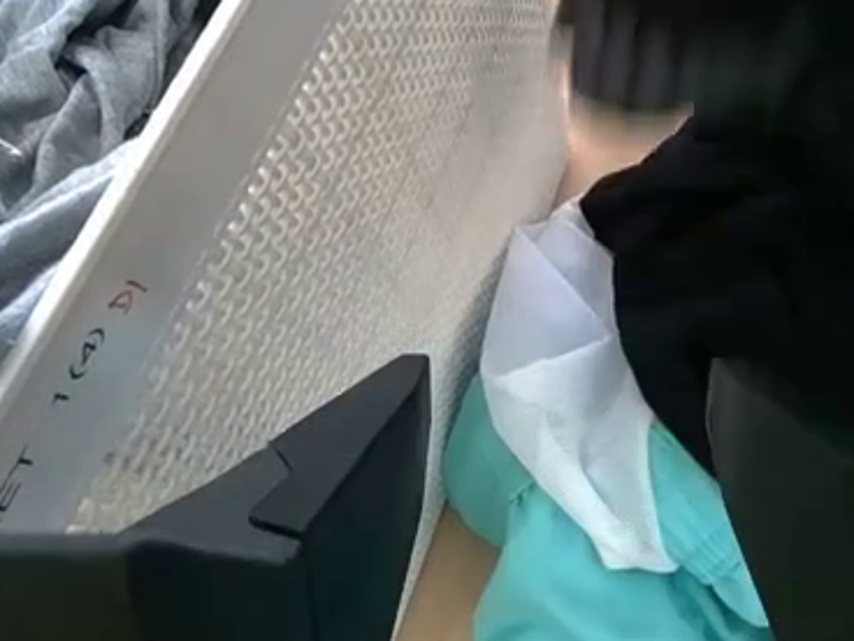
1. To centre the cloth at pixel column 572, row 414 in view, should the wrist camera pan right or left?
right
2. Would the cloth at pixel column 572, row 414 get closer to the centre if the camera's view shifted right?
yes
